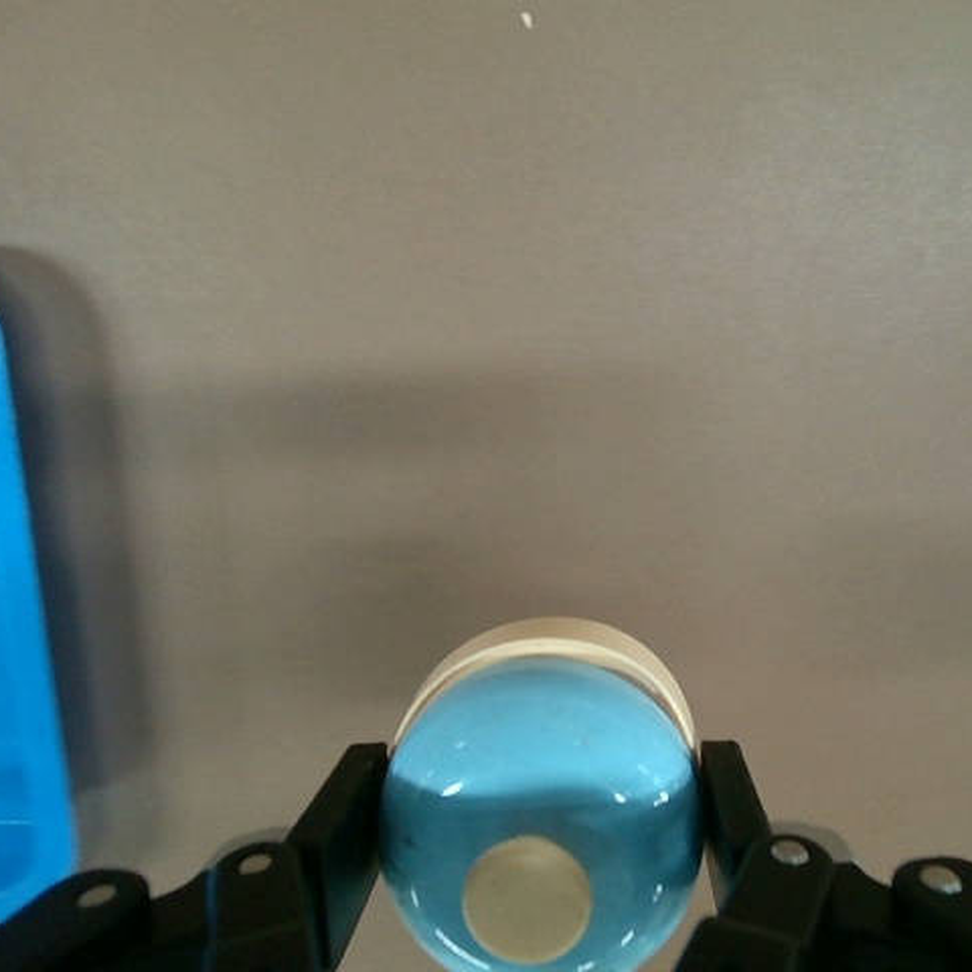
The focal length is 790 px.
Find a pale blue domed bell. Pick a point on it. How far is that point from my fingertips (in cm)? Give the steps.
Where the fingertips would meet: at (542, 774), depth ≈ 16.4 cm
Pale blue domed bell: at (541, 815), depth ≈ 12.0 cm
Ahead = object depth - fingertip depth = 12.0 - 16.4 = -4.4 cm
Right of the fingertips ≈ 0.3 cm
Down from the fingertips ≈ -1.0 cm
Straight-line distance = √(ahead² + right² + down²) = √((-4.4)² + 0.3² + (-1.0)²) = 4.5 cm
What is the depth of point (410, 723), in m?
0.142
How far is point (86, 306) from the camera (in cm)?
28.7
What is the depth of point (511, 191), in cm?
27.4
